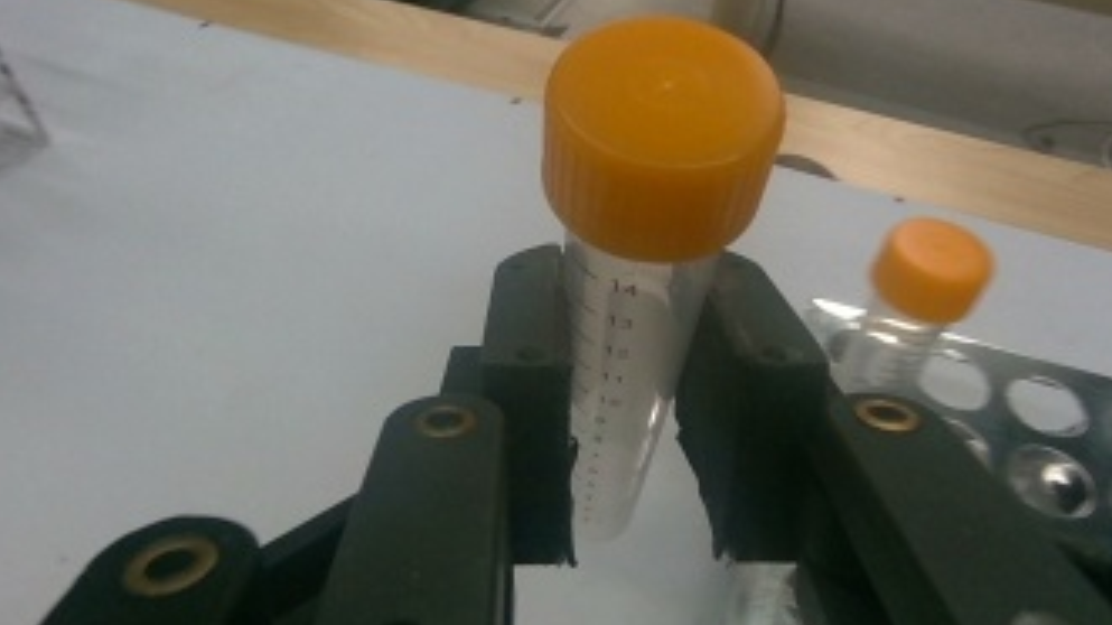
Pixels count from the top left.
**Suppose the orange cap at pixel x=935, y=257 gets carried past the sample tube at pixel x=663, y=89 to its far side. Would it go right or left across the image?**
Left.

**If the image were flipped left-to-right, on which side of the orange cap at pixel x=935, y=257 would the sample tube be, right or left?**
Right.

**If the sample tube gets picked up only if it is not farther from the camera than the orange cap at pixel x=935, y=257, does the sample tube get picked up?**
Yes.

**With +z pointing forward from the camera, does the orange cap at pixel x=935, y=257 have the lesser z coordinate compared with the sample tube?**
No.

